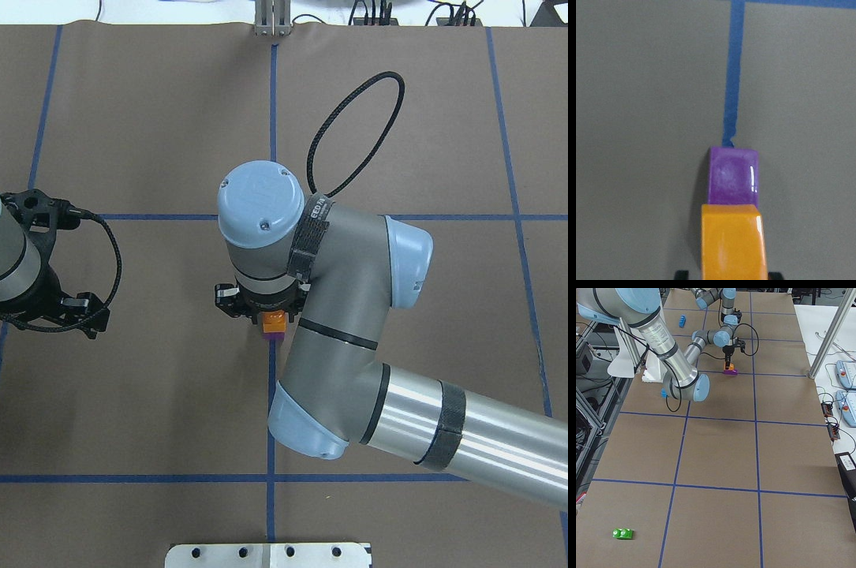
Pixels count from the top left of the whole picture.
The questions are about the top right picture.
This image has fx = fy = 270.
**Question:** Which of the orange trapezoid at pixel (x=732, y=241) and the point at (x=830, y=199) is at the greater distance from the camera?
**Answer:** The point at (x=830, y=199) is the more distant one.

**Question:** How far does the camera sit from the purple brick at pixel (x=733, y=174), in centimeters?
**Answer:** 18.1 cm.

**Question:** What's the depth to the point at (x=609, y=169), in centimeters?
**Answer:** Maybe 19.2 cm.

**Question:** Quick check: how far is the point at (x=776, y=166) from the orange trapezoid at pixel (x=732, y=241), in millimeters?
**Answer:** Around 74 mm, point to point.

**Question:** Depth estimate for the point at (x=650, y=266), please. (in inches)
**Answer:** Its depth is about 7.7 in.

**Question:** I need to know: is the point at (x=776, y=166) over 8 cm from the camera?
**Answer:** yes

